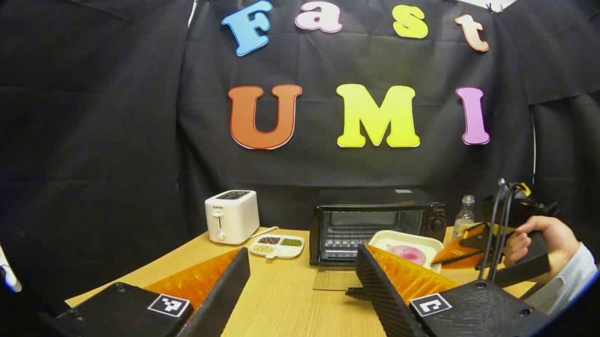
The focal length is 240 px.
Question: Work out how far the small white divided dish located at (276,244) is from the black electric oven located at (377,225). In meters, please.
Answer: 0.328

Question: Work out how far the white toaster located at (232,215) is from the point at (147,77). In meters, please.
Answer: 0.700

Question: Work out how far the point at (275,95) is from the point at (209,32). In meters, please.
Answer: 0.525

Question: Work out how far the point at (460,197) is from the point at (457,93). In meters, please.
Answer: 0.501

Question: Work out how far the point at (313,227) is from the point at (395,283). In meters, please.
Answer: 0.447

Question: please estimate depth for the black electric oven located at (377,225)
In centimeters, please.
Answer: 70.9

